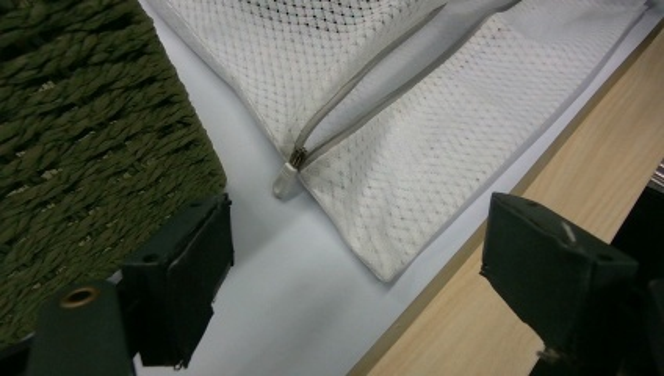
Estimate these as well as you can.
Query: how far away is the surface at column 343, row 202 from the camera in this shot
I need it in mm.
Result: Estimated at 188 mm.
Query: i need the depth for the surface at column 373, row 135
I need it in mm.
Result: The camera is 215 mm from the surface at column 373, row 135.
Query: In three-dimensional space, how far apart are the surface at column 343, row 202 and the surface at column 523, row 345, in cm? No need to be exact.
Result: Approximately 12 cm.
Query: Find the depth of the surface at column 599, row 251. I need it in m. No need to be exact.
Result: Roughly 0.07 m from the viewpoint.
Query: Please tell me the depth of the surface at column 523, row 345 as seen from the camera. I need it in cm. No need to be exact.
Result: 17 cm or so.
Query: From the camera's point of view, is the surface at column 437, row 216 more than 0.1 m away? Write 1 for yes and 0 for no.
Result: 1
